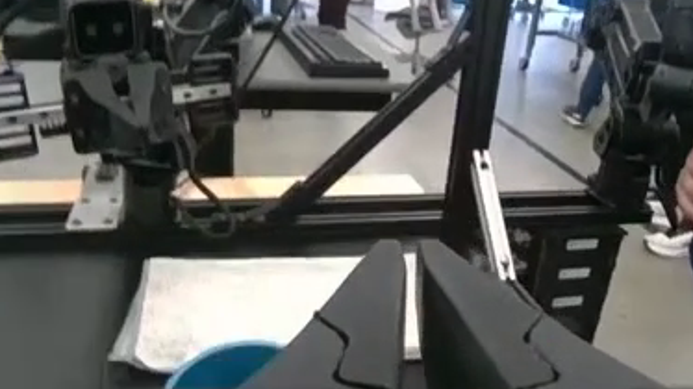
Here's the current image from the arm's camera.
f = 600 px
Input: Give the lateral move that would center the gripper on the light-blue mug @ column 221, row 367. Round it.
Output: left: 0.08 metres
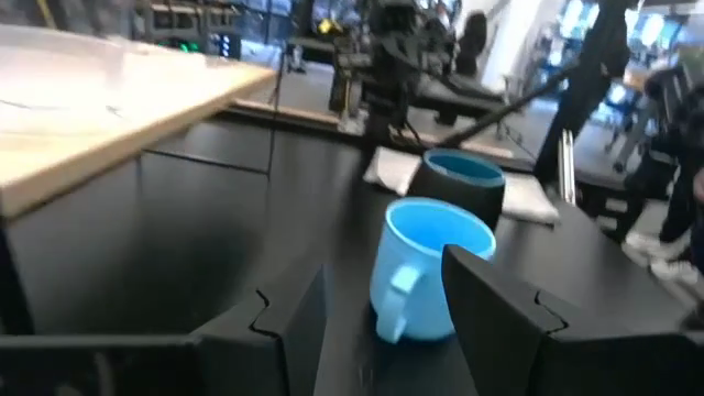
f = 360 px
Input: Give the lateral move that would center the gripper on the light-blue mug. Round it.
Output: right: 0.04 metres
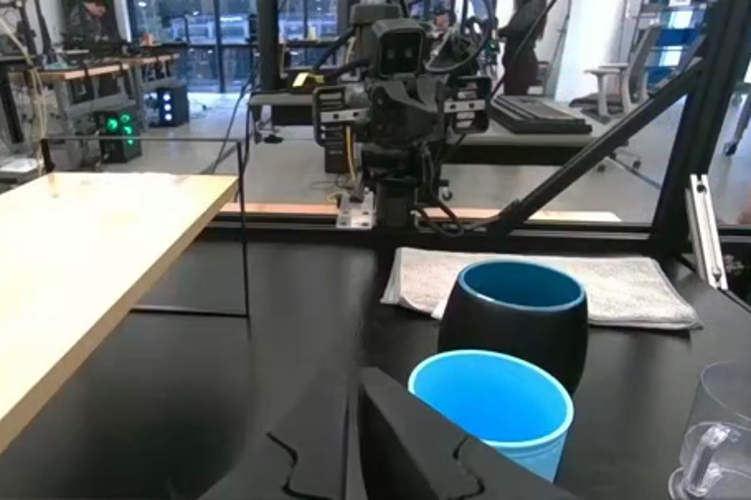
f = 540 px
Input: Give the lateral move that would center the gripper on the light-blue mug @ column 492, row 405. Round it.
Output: right: 0.11 metres
